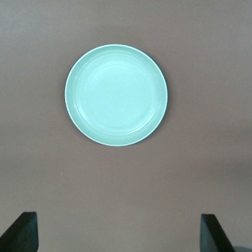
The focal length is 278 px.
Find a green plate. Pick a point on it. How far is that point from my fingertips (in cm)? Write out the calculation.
Where the fingertips would meet: pixel (121, 220), depth ≈ 16.4 cm
Green plate: pixel (116, 94), depth ≈ 55.5 cm
Ahead = object depth - fingertip depth = 55.5 - 16.4 = 39.1 cm
Right of the fingertips ≈ -3.6 cm
Down from the fingertips ≈ -11.0 cm
Distance = √(ahead² + right² + down²) = √(39.1² + (-3.6)² + (-11.0)²) = 40.8 cm
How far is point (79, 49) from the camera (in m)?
0.545
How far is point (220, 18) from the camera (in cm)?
52.4
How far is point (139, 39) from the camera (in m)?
0.537
